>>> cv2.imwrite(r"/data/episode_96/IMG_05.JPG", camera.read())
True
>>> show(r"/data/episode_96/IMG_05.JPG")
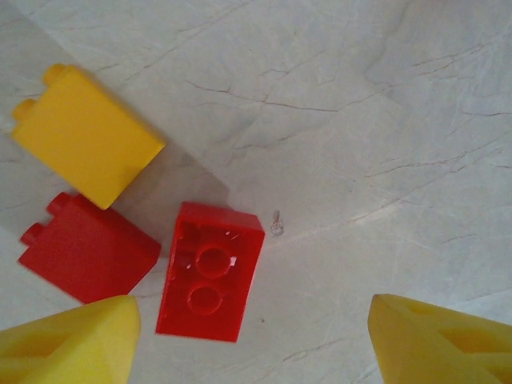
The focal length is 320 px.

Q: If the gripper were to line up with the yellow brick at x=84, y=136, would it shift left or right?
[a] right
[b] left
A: b
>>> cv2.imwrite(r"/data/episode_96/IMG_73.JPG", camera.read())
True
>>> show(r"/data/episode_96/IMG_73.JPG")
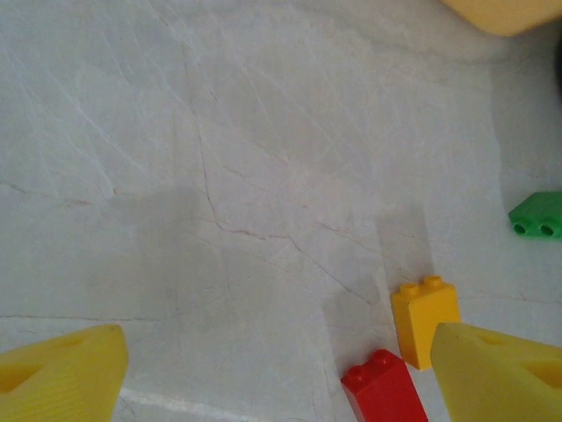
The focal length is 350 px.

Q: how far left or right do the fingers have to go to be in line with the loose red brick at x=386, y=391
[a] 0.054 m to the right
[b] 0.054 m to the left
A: a
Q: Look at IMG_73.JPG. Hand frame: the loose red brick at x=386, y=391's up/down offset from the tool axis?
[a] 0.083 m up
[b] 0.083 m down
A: b
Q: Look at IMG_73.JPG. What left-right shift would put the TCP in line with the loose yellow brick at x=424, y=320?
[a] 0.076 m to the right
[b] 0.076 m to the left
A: a
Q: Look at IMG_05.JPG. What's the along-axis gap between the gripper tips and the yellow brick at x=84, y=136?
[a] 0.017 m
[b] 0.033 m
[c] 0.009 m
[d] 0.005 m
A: b
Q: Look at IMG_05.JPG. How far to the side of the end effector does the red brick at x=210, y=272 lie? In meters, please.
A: 0.016 m to the left
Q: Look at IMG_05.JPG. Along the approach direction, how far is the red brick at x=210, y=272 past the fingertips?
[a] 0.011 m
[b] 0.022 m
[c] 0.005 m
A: b
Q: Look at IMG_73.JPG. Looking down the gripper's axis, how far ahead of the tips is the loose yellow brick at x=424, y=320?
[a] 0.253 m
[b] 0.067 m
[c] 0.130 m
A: b
